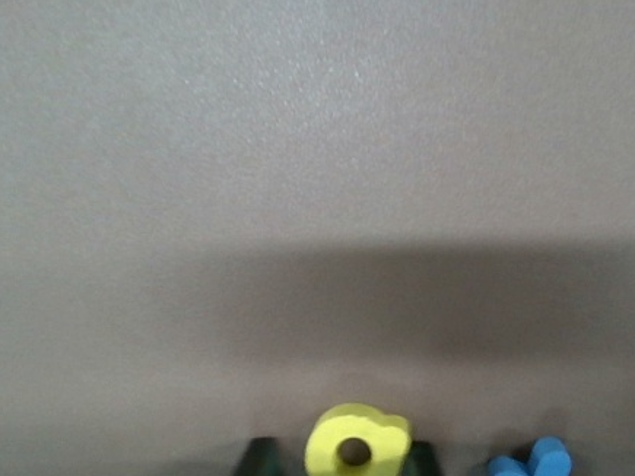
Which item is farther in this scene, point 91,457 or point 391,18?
point 91,457

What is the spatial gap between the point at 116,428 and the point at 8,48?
10.3 centimetres

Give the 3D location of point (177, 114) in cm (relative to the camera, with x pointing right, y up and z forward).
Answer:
(-3.5, 3.1, 14.8)

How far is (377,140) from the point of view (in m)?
0.142

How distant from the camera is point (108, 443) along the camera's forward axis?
161mm

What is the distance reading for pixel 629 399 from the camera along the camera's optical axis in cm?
14.1

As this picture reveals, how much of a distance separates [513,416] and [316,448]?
2.09 inches

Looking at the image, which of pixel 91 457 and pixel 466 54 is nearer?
pixel 466 54

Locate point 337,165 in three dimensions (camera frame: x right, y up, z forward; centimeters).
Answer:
(0.5, 1.8, 14.4)

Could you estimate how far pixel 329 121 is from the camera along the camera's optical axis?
14.3 cm

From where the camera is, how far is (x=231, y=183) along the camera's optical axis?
148 mm

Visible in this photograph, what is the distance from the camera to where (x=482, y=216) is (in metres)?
0.141

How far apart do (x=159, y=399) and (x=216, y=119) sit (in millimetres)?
77

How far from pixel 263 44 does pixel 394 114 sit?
3.7 cm

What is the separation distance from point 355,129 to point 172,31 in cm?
5.1

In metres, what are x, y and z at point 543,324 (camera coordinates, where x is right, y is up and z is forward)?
(0.059, -0.023, 0.142)

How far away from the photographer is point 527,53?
0.135 metres

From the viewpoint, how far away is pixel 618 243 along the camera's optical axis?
0.449 feet

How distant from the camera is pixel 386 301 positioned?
0.146 metres

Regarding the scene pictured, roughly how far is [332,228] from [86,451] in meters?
0.093
